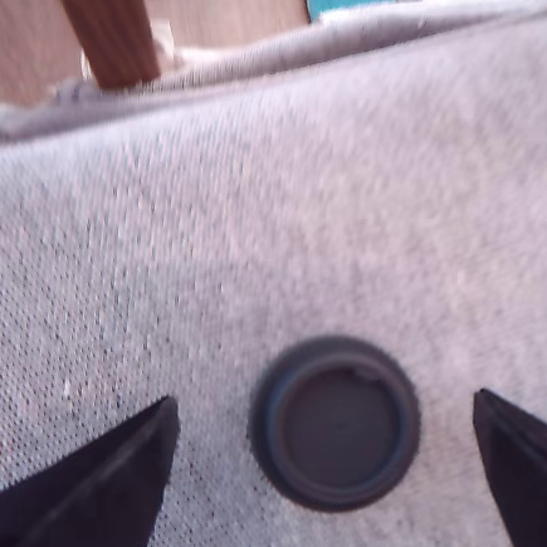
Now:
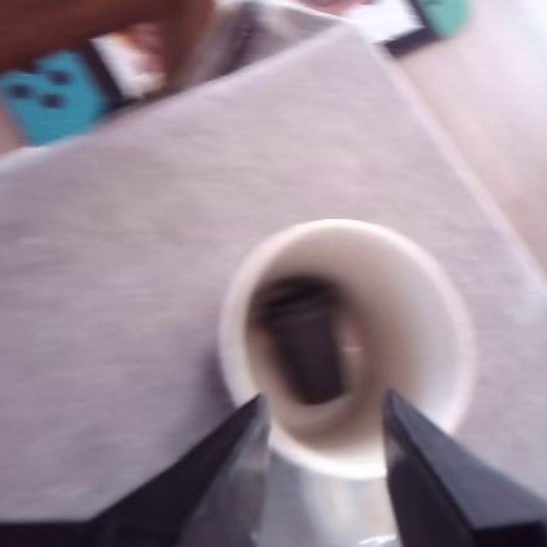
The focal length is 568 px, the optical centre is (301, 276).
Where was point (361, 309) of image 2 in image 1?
out of view
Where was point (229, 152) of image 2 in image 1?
out of view
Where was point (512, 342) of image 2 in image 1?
out of view
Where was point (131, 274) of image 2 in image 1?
out of view
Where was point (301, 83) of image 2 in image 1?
out of view
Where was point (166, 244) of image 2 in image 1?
out of view
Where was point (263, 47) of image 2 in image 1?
out of view
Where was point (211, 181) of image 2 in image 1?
out of view
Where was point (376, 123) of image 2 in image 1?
out of view
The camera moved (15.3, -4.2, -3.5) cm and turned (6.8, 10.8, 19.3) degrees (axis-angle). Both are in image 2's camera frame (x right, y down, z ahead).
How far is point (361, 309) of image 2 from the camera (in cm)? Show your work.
Match in image 1: out of view, so can't triangulate
Depth by eye ≈ 23.3 cm
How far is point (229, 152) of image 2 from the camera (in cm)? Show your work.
Match in image 1: out of view, so can't triangulate
Depth by eye ≈ 26.0 cm
